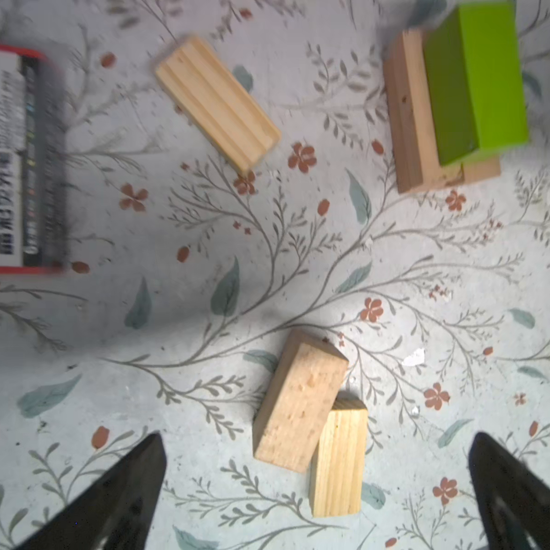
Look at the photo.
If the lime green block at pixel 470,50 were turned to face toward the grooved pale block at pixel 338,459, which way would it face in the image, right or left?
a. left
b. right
a
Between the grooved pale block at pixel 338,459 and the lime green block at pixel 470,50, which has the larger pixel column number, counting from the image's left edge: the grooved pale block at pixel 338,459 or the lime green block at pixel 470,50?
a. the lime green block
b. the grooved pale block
a
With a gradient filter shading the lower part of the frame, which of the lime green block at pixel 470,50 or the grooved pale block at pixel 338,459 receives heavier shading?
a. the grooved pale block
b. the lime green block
a
